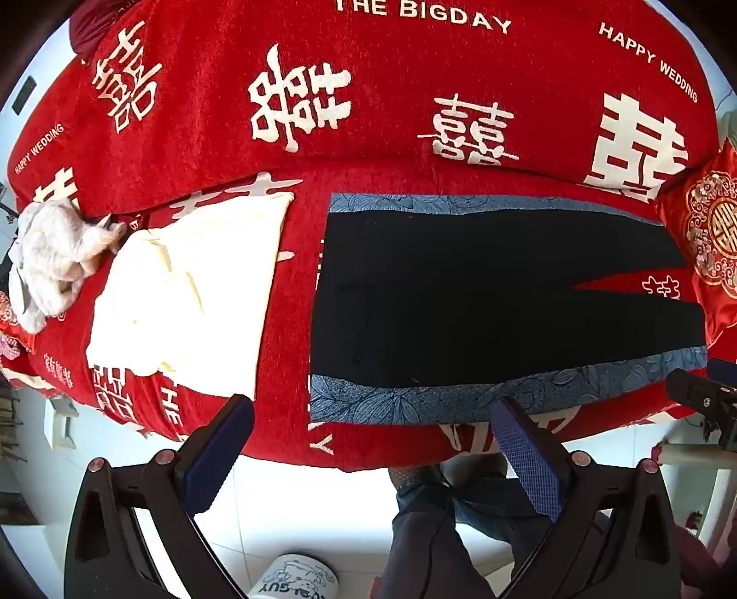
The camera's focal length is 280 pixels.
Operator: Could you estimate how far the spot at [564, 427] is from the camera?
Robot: 31.7 centimeters
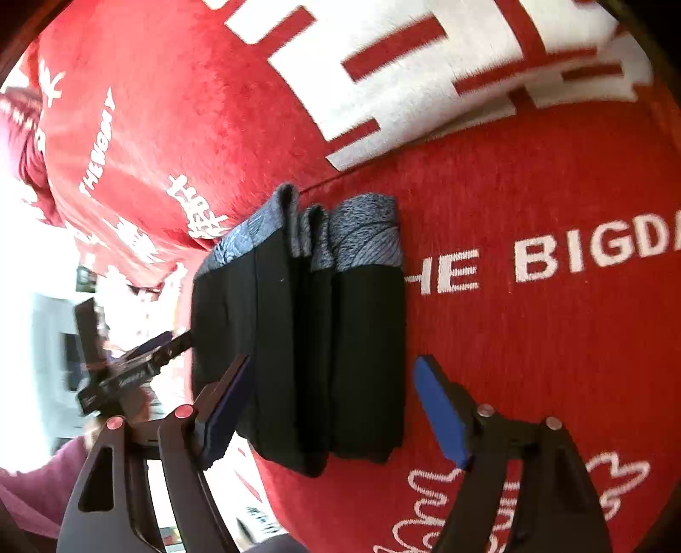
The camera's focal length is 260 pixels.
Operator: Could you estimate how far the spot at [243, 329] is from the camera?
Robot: 18.5 centimeters
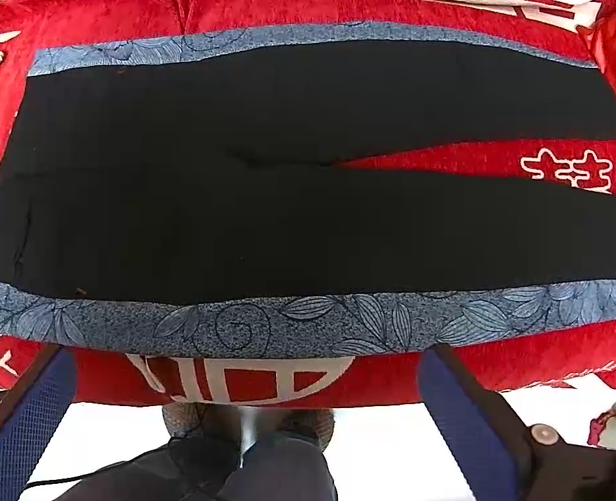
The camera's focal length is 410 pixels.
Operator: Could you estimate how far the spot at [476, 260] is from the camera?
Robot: 35.2 centimeters
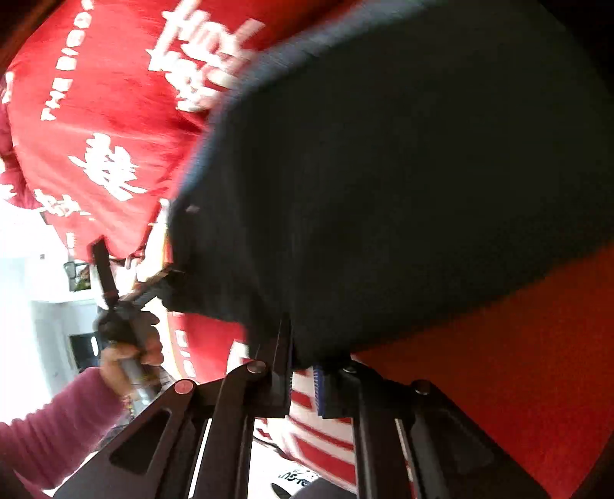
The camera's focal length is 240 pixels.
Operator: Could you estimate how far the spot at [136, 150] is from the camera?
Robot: 28.4 centimeters
